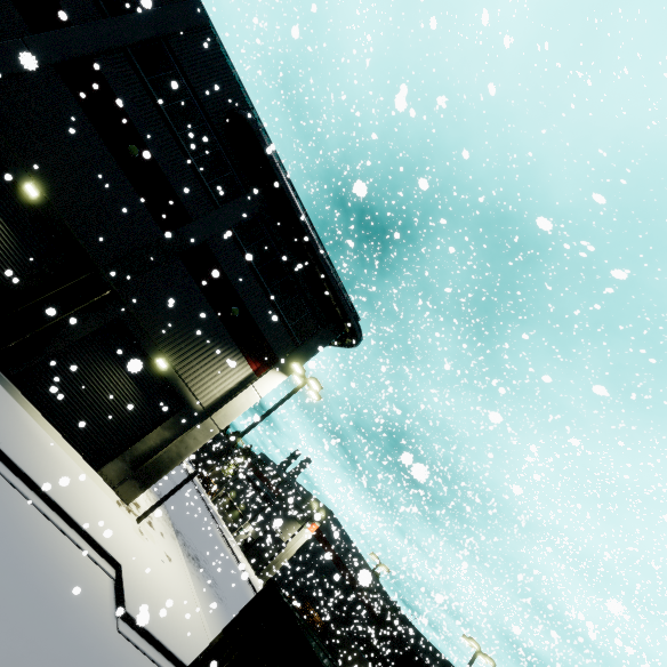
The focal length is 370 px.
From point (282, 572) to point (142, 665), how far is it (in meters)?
38.2

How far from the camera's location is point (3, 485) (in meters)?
8.68

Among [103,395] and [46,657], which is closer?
[46,657]

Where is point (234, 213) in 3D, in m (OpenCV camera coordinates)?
(-4.83, -5.79, 17.55)

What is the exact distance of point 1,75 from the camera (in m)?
12.7

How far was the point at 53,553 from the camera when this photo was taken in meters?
8.56

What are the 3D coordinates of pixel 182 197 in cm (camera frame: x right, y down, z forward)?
(-691, -616, 1640)

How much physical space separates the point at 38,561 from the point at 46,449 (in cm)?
516

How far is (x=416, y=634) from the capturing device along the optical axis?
49.4m

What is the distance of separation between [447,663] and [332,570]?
17973mm

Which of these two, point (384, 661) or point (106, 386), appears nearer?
point (106, 386)

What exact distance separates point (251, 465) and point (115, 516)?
2030 inches

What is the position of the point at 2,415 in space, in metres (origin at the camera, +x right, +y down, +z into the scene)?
(-10.04, 2.48, 10.68)

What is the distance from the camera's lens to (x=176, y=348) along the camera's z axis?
651 inches

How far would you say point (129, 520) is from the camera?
1446 centimetres

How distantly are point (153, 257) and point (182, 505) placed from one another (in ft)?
79.1

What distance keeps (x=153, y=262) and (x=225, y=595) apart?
20.0 m

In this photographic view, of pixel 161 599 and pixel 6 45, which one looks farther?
pixel 6 45

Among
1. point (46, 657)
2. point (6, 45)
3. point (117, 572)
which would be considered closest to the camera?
point (46, 657)

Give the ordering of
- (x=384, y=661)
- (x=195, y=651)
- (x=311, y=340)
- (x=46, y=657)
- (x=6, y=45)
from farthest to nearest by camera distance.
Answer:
(x=384, y=661)
(x=311, y=340)
(x=6, y=45)
(x=195, y=651)
(x=46, y=657)

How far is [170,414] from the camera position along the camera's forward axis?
16.8 metres

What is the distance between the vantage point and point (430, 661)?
4634 centimetres

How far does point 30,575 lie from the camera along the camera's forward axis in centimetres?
728
